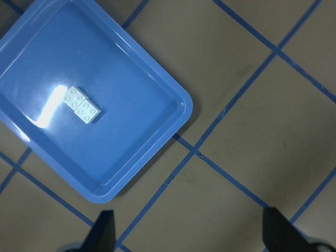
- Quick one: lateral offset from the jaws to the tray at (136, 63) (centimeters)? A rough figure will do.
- Left by 7 cm
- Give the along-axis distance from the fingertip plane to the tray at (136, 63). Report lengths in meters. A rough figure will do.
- 0.31 m
